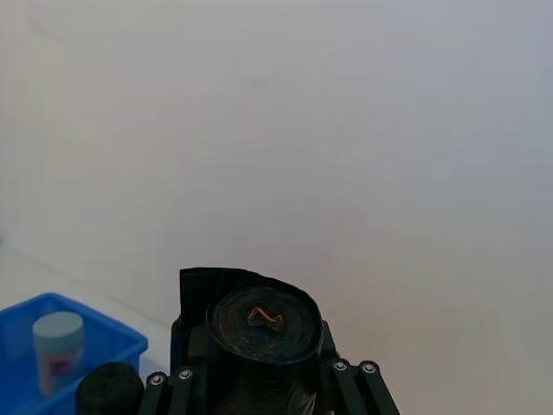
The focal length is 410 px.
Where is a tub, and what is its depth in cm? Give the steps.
Location: (59, 349)
Endpoints: (36, 356), (82, 351)
Apparent size = √((82 - 36)² + (356 - 351)²) = 46 px
Physical size ≈ 4.6 cm
Depth = focal length · physical size / apparent size = 410 · 4.6 / 46 = 41.0 cm
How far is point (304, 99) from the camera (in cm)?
41.7
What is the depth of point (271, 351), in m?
0.133
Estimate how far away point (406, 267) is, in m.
0.391
